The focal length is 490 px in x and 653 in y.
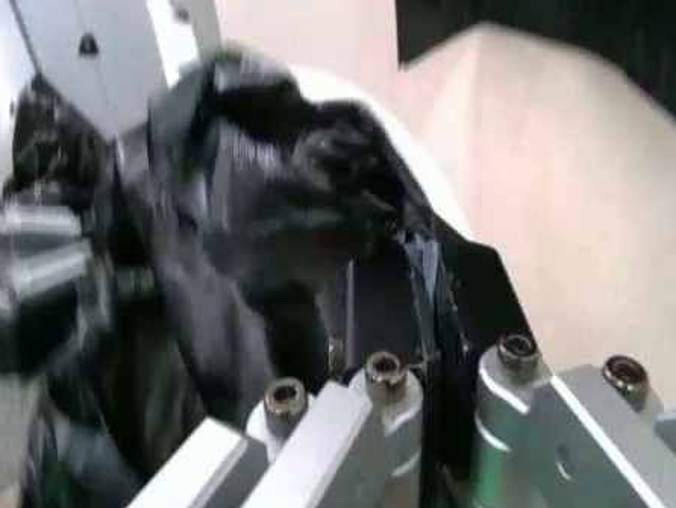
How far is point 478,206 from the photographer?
0.512 metres

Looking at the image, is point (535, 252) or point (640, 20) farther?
point (535, 252)

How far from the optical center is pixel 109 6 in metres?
1.241

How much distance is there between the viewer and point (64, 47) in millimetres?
1211

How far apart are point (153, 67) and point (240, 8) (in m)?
0.752

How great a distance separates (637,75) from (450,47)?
0.608ft

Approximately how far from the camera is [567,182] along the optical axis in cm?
42.5

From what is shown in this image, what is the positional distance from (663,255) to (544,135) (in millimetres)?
120

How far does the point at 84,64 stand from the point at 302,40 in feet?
2.870

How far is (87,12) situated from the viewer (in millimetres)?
1215

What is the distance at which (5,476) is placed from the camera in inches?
28.12

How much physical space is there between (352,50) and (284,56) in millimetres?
140

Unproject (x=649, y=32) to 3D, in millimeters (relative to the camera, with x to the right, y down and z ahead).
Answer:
(194, -103, 293)

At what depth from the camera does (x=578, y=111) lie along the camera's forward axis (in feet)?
1.294

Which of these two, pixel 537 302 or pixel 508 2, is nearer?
pixel 508 2

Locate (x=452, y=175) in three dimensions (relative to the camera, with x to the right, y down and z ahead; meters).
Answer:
(0.123, -0.064, 0.522)

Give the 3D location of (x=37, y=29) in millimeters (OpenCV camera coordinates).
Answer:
(-712, -399, 1167)

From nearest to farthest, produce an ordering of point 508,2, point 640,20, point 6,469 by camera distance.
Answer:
point 640,20 → point 508,2 → point 6,469

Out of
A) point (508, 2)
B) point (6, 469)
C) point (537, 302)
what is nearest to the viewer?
point (508, 2)

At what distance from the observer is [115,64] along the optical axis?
1.287 meters

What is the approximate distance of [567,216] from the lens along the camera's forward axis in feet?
1.433

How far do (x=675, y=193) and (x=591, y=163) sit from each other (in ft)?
0.210
